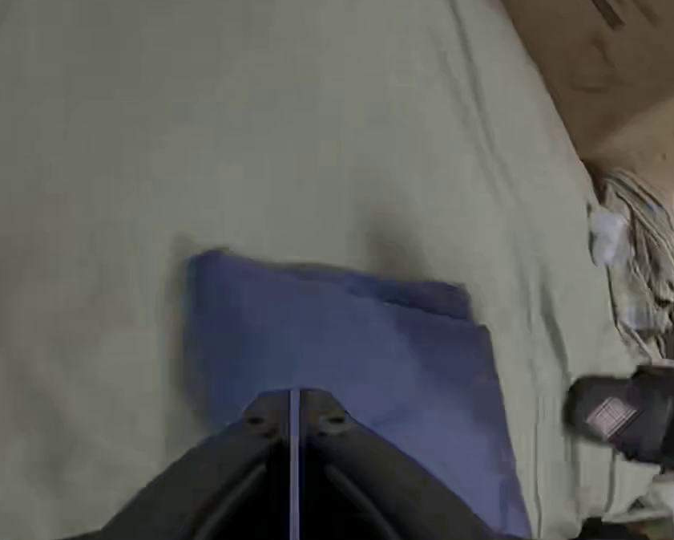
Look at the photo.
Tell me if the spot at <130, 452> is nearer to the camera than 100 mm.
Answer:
nope
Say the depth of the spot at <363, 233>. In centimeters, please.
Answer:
Roughly 31.6 cm from the viewpoint.
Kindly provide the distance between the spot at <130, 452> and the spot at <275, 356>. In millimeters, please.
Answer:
Looks like 87 mm.
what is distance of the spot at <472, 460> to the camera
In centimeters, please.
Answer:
Roughly 29.3 cm from the viewpoint.
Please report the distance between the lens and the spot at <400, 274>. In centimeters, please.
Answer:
It's 32.7 cm away.
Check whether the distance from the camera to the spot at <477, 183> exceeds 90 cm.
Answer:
nope
